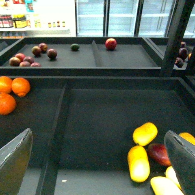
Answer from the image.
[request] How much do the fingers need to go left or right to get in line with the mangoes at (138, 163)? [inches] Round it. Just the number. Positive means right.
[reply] +6
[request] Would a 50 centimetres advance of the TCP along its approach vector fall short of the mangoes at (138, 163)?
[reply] No
